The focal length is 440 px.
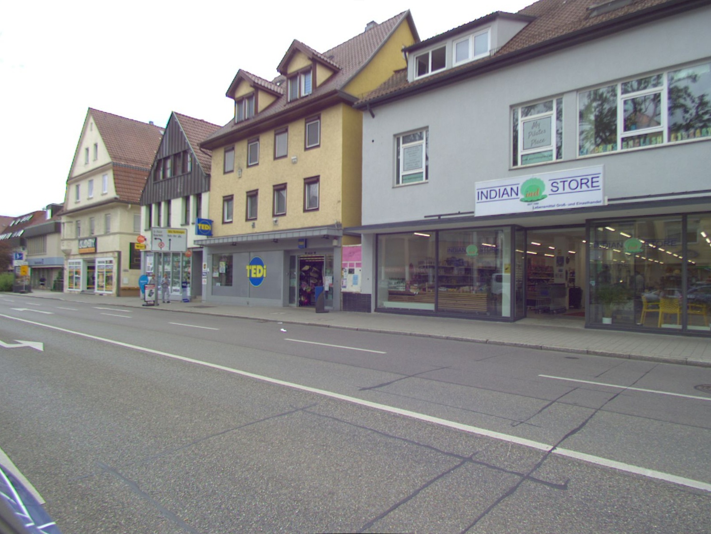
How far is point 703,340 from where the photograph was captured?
10.0 meters

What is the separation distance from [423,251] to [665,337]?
10.5 metres

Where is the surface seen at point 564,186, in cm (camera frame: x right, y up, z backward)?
(548, 206, -1157)

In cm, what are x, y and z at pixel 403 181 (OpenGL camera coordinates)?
(178, 308, -1644)

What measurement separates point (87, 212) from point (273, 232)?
80.0ft

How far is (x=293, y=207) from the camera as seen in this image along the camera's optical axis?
2035 centimetres

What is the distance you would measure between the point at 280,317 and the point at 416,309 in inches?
199

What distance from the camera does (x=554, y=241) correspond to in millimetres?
20606

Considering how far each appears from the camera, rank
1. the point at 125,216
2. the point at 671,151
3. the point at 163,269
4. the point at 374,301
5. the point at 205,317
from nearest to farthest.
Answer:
1. the point at 671,151
2. the point at 374,301
3. the point at 205,317
4. the point at 163,269
5. the point at 125,216

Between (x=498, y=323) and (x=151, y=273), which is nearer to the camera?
(x=498, y=323)

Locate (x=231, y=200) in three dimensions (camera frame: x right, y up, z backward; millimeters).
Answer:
(-6682, 3494, -23958)

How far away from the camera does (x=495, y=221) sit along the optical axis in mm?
13264

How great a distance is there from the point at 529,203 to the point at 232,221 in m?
16.4

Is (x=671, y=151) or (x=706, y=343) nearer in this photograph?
(x=706, y=343)

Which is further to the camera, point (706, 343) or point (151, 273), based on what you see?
point (151, 273)

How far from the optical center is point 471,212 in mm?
13499

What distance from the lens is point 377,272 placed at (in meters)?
17.1

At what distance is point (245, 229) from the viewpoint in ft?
75.1

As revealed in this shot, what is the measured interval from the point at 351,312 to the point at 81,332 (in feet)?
30.3

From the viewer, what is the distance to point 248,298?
22492 mm

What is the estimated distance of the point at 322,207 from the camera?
19.1m

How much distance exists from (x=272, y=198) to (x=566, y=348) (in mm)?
15723

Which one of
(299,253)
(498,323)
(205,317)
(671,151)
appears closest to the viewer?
(671,151)
